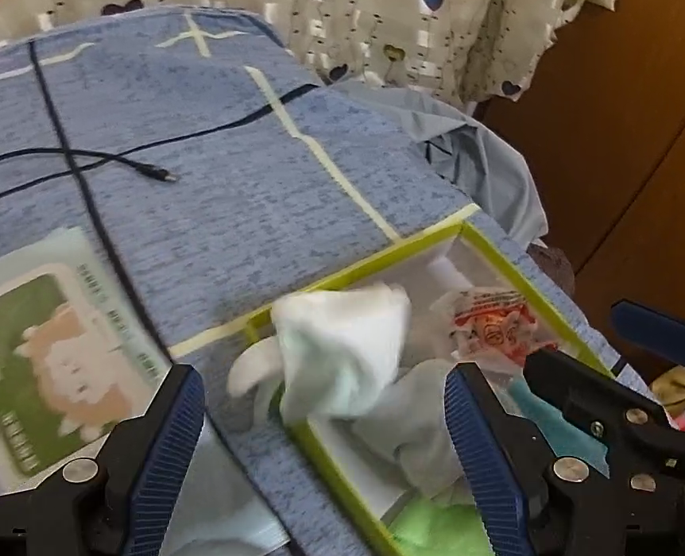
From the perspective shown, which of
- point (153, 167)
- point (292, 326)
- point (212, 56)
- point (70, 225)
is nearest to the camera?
point (292, 326)

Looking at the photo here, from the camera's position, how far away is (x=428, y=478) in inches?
7.86

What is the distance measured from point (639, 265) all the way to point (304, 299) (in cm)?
91.8

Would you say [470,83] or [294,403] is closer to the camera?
[294,403]

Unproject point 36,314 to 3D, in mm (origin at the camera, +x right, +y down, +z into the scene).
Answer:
(-118, 16, 162)

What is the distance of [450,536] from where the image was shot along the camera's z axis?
0.611 ft

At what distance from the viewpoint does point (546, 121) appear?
915 mm

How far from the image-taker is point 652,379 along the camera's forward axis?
90.7 cm

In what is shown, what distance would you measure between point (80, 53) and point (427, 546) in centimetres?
44.9

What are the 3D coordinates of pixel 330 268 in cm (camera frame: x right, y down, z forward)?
(-0.7, -0.6, 29.0)

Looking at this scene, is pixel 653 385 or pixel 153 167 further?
pixel 653 385

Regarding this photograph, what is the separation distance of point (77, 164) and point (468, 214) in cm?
27.8

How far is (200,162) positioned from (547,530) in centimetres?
30.9

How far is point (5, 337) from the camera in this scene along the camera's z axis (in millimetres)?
152

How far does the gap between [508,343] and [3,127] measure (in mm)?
383

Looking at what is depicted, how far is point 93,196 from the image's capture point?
0.921 ft

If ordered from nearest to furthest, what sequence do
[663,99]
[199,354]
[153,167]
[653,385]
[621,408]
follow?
1. [621,408]
2. [199,354]
3. [153,167]
4. [663,99]
5. [653,385]

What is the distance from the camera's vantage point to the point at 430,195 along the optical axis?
0.342 m

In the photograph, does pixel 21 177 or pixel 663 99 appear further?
pixel 663 99

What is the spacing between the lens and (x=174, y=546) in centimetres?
14.9

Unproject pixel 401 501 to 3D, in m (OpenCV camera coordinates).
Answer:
(0.028, 0.105, 0.212)

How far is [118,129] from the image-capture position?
0.322 m

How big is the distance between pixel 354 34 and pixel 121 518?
75.6cm
